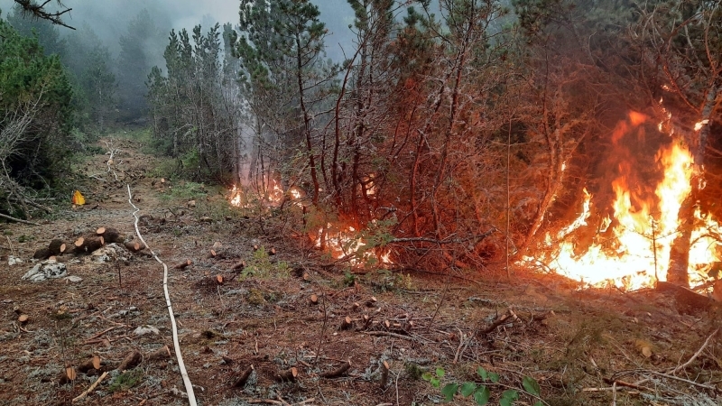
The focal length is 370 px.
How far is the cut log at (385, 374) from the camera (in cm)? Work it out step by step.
Edges: (385, 360), (383, 389)
True size ≈ 23.9 cm
Size in the image = √((385 − 383)² + (389 − 360)²) = 29 px
Distance from the camera = focal length × true size ÷ size in the image = 370 × 23.9 ÷ 29 = 304.9 cm
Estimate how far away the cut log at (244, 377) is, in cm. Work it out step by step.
Edges: (253, 366), (233, 387)
True size ≈ 23.2 cm
Size in the image = √((253 − 233)² + (387 − 366)²) = 29 px
Distance from the camera = focal length × true size ÷ size in the image = 370 × 23.2 ÷ 29 = 296.0 cm
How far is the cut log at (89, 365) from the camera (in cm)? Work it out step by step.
Edges: (79, 371), (100, 358)
True size ≈ 20.5 cm
Size in the image = √((100 − 79)² + (371 − 358)²) = 25 px
Distance from the camera = focal length × true size ÷ size in the image = 370 × 20.5 ÷ 25 = 303.4 cm
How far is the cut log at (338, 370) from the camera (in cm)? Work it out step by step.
Edges: (321, 377), (351, 361)
True size ≈ 28.7 cm
Size in the image = √((351 − 321)² + (377 − 361)²) = 34 px
Distance from the camera = focal length × true size ÷ size in the image = 370 × 28.7 ÷ 34 = 312.3 cm
